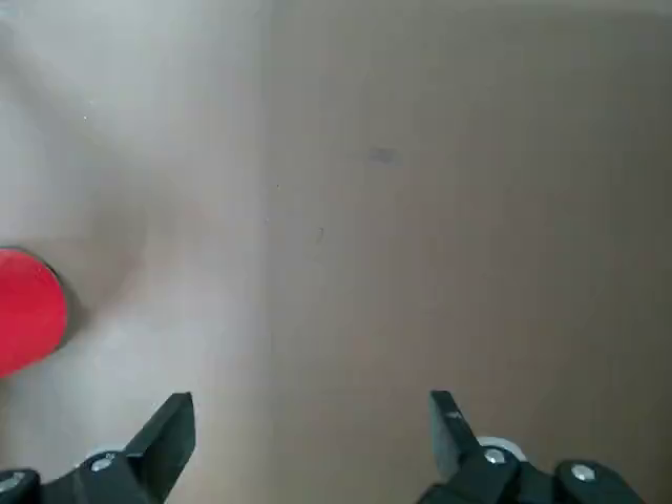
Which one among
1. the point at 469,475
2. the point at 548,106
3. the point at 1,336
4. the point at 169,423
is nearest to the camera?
the point at 469,475

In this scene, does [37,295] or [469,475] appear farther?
[37,295]

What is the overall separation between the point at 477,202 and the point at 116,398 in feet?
2.123

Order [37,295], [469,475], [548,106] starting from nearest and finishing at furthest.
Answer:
1. [469,475]
2. [37,295]
3. [548,106]

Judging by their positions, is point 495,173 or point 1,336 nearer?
point 1,336

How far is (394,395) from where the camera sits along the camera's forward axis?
25.49 inches

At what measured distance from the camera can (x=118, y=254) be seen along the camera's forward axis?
24.53 inches

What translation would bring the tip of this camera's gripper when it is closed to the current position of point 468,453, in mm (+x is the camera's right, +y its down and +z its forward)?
(43, -2, -48)

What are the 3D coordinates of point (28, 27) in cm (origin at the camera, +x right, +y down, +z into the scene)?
(-45.0, -33.0, 59.1)

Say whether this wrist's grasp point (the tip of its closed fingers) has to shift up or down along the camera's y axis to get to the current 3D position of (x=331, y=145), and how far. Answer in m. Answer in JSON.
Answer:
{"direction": "up", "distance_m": 0.217}

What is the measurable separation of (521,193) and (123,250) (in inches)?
24.24

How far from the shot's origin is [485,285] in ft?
2.067

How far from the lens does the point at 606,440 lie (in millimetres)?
656

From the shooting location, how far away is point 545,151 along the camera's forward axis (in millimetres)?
611

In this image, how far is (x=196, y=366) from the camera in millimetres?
641

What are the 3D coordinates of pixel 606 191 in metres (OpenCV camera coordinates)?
(0.411, -0.095, 0.617)

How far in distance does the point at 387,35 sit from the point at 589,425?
27.17 inches

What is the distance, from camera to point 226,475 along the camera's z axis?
0.659 meters

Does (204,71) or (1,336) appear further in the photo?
(204,71)

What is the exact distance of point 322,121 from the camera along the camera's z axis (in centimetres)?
60.6

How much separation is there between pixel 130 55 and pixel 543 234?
2.219ft

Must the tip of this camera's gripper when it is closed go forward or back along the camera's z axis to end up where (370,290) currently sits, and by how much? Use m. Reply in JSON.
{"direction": "forward", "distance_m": 0.475}

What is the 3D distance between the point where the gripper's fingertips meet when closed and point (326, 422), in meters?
0.541

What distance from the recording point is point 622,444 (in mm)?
656

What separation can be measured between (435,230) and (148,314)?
0.463 m

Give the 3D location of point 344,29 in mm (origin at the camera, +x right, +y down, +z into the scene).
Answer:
(11, -329, 594)

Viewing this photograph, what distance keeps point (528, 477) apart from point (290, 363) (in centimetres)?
57.1
